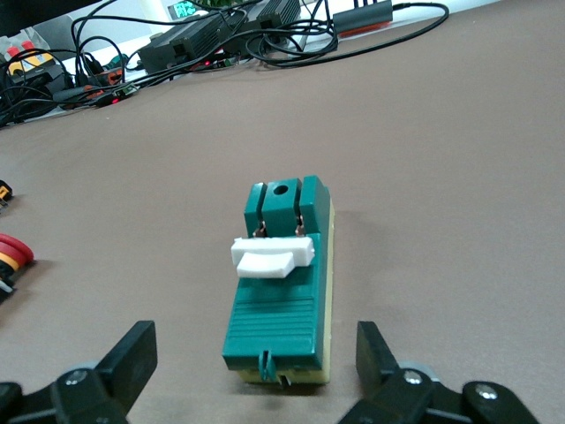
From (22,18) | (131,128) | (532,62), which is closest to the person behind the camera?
(532,62)

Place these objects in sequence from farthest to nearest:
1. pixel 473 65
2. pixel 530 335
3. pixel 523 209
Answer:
pixel 473 65
pixel 523 209
pixel 530 335

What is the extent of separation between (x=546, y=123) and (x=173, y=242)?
0.30m

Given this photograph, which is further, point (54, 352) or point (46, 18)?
point (46, 18)

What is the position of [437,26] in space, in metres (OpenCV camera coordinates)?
(0.213, -0.264, 0.474)

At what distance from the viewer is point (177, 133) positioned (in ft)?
1.45

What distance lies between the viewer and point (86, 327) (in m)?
0.23

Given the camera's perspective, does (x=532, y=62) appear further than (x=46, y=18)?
No

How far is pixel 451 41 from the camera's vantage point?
16.61 inches

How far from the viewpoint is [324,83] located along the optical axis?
43.2 centimetres

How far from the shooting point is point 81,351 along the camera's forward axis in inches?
8.43

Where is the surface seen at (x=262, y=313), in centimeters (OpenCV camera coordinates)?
(-1.1, 4.6, 16.2)

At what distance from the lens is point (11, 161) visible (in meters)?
0.55

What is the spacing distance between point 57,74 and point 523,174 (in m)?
0.99

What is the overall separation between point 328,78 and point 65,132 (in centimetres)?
47.1

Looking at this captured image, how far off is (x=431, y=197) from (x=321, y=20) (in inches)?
19.33

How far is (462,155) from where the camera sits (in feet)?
0.84

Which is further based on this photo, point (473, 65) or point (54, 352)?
point (473, 65)

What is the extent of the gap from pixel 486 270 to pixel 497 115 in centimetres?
16.6

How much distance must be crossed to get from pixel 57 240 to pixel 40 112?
1.952 ft

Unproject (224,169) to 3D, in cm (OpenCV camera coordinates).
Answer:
(-6.0, -4.6, 33.8)

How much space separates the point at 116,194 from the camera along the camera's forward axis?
36.2cm

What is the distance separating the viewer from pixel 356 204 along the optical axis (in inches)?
9.71
